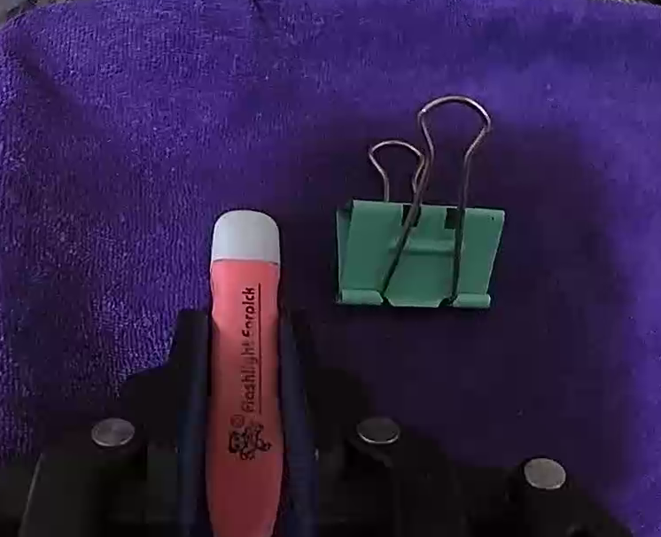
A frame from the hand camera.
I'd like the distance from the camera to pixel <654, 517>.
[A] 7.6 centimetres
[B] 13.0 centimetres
B
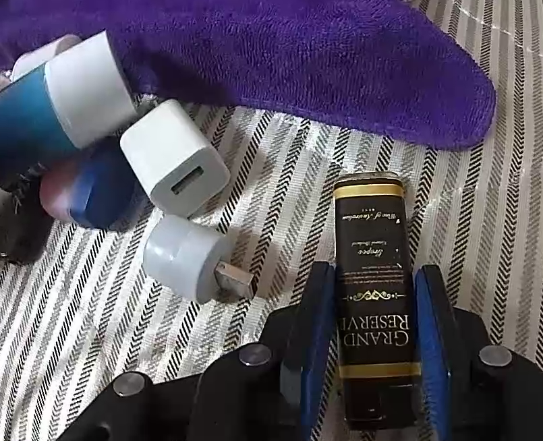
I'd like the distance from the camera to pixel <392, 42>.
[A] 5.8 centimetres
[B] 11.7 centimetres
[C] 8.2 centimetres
B
